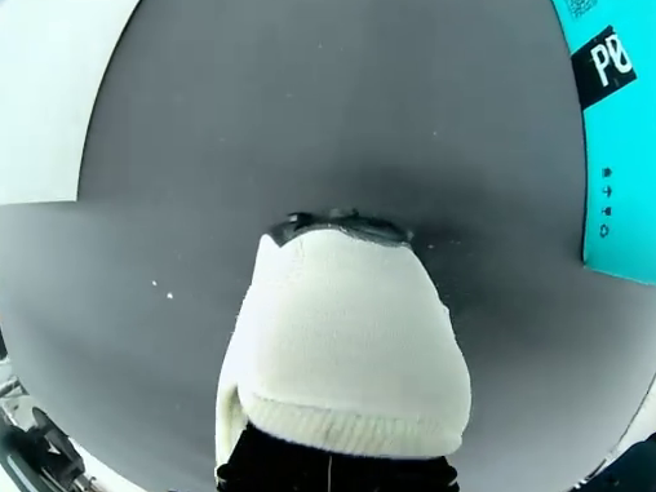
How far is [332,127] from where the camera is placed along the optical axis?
0.143 m

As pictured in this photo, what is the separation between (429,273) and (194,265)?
0.140 meters

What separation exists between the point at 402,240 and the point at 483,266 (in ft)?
0.180

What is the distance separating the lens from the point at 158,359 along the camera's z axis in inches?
6.46

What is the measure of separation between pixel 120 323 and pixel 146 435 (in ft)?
0.431

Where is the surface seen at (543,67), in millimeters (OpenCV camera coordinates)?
(164, -139, 127)

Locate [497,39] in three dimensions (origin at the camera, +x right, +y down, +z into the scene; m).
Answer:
(0.122, -0.153, 0.128)

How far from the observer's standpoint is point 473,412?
0.157 metres

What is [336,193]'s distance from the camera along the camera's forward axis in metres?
0.146

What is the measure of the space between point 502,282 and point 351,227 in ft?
0.335

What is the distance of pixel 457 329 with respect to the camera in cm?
15.0

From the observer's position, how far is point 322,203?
0.147 metres

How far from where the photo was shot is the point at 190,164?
5.84 inches

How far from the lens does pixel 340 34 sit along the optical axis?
0.445ft

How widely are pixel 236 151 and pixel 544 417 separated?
13.12 inches

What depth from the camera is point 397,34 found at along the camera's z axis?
0.438 ft

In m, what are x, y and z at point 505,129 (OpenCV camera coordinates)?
(0.112, -0.074, 0.136)

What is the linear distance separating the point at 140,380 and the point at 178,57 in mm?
253
